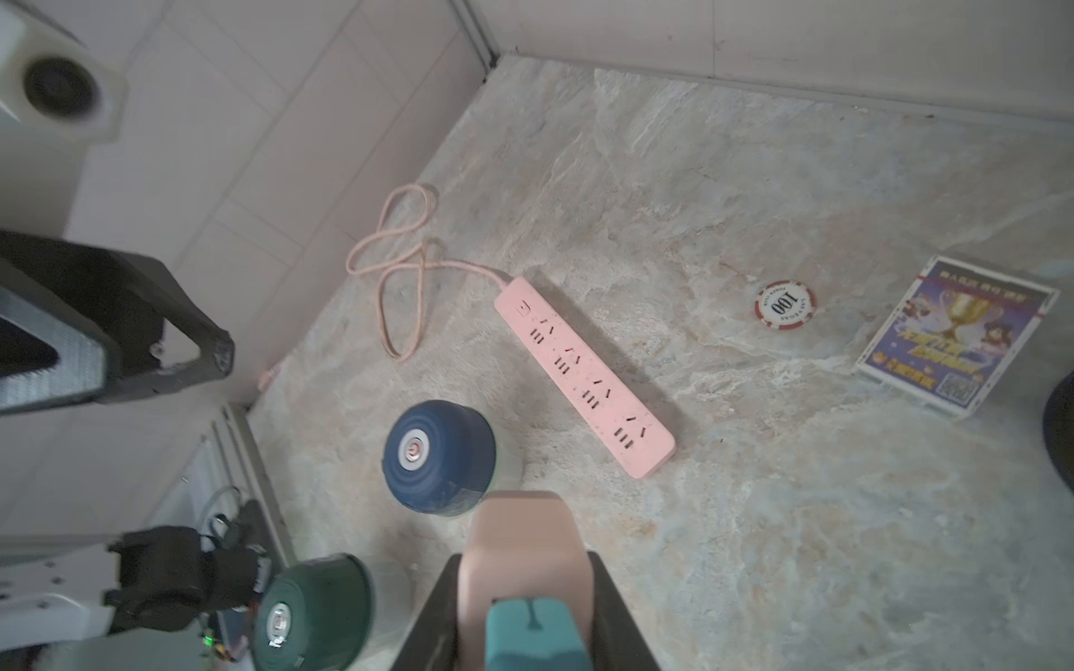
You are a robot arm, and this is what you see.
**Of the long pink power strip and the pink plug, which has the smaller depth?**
In this photo, of the long pink power strip and the pink plug, the one closer to the camera is the pink plug.

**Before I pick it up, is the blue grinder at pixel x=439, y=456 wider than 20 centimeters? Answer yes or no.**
no

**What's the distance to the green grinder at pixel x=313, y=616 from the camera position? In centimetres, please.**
The estimated depth of the green grinder at pixel x=313, y=616 from the camera is 30.1 centimeters.

